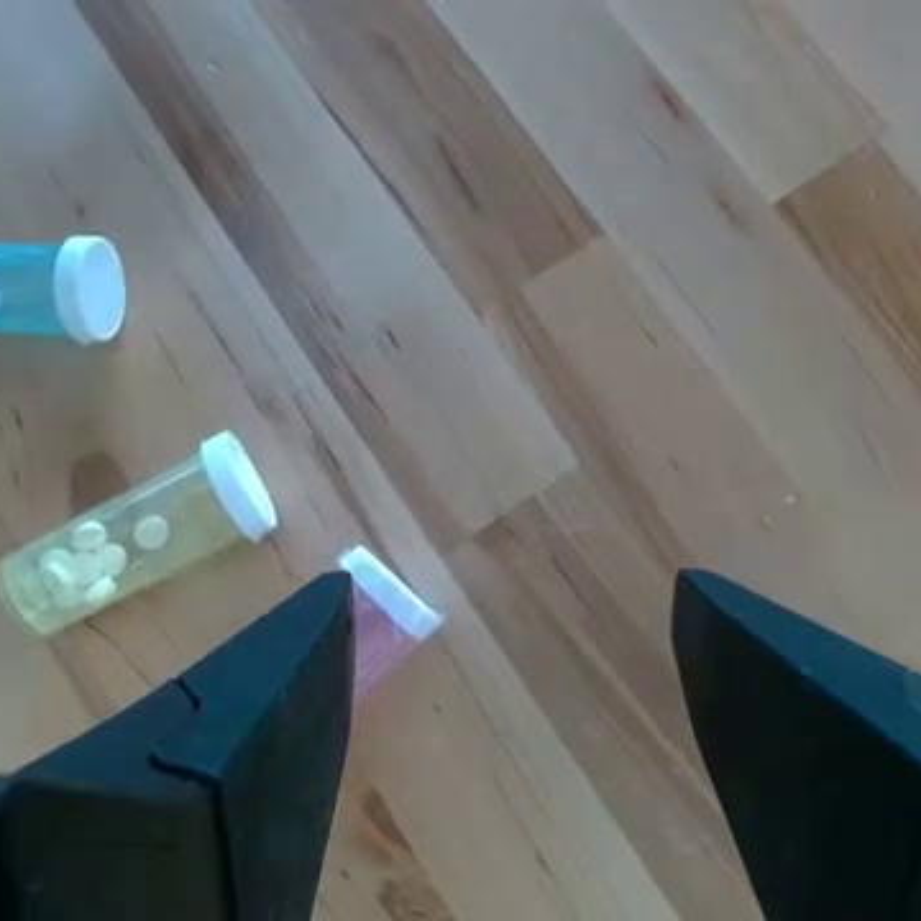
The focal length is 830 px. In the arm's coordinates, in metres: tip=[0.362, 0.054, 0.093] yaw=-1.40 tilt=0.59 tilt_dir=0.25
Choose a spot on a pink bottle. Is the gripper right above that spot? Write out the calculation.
Pink bottle: pixel (385, 610)
Going straight down, the gripper lands at: (512, 628)
Gap right in the picture ≈ -0.031 m
Gap up in the picture ≈ 0.004 m
Picture right, in the arm's axes = (cos(yaw), sin(yaw)) = (cos(-1.40), sin(-1.40)) = (0.170, -0.985)
Picture up, in the arm's axes = (-sin(yaw), cos(yaw)) = (0.985, 0.170)
Move = gap right · picture right + gap up · picture up = -0.031 · (0.170, -0.985) + 0.004 · (0.985, 0.170) = (-0.001, 0.031) m
Goal = tip + move = (0.362, 0.054) + (-0.001, 0.031) = (0.361, 0.085) m
Length of the move = √((-0.001)² + 0.031²) = 0.031 m
Lined up (within 0.02 m)? 0.031 ≥ 0.02, so no
